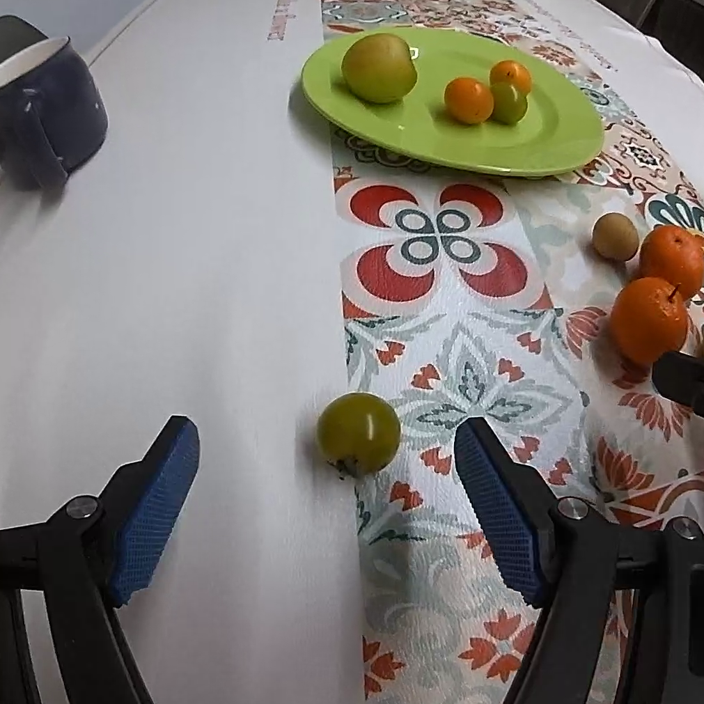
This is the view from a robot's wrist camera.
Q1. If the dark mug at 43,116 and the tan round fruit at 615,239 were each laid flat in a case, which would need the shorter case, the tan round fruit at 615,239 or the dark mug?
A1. the tan round fruit

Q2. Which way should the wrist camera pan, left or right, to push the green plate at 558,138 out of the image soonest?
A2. left

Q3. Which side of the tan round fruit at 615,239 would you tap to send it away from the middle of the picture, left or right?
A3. left

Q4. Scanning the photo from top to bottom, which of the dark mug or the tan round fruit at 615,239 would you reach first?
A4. the dark mug

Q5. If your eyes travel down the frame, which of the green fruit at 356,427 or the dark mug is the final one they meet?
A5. the green fruit

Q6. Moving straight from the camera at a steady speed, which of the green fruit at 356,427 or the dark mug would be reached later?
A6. the dark mug

